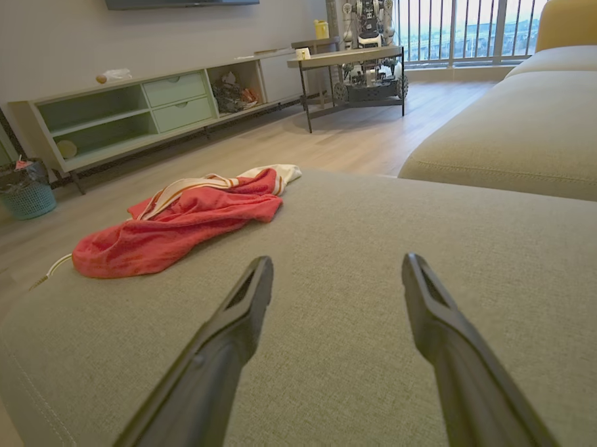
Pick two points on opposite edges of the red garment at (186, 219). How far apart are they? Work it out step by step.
True size ≈ 27.0 cm
Edges: (77, 269), (277, 179)
Size in pixels = √((277 − 77)² + (269 − 179)²) = 219 px
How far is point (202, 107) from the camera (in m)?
2.222
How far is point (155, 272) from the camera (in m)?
0.350
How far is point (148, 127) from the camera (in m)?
2.058
